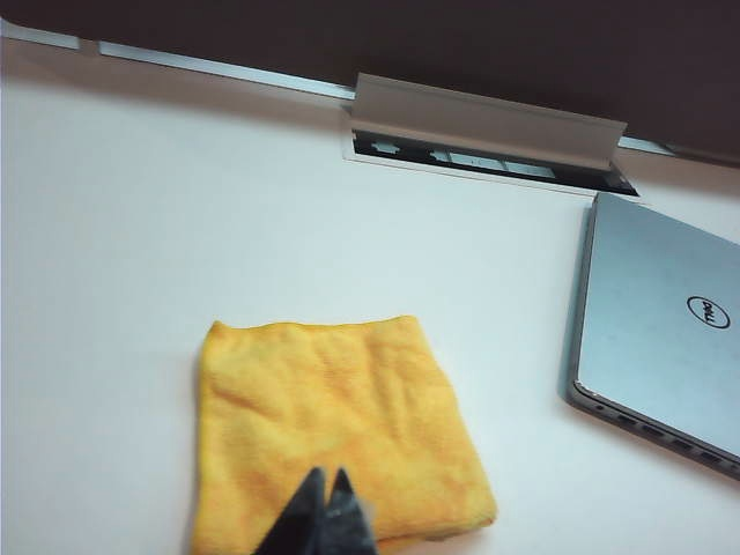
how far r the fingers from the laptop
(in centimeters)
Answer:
43.0 centimetres
